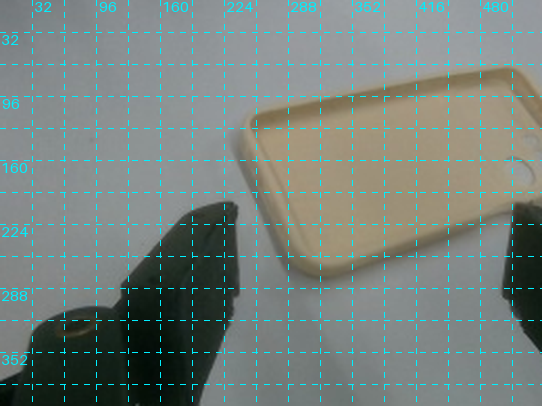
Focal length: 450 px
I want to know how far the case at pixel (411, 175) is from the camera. approx. 20.6 centimeters
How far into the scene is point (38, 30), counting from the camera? approx. 22.3 centimeters
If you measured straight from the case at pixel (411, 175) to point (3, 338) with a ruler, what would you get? approx. 16.8 centimeters
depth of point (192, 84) approx. 21.8 centimeters
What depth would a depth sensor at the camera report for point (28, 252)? approx. 17.0 centimeters
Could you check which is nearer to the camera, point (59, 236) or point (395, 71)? point (59, 236)
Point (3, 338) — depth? approx. 15.5 centimeters
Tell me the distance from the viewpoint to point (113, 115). approx. 20.4 centimeters
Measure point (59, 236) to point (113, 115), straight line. approx. 5.8 centimeters
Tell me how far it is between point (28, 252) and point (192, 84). approx. 10.0 centimeters
